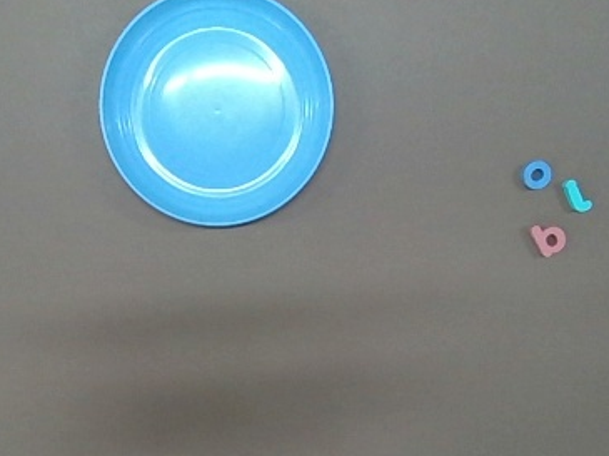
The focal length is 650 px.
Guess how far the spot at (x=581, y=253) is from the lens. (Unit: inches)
24.6 inches.
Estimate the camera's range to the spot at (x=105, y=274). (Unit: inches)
22.9 inches.
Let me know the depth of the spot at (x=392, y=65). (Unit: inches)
23.2 inches.
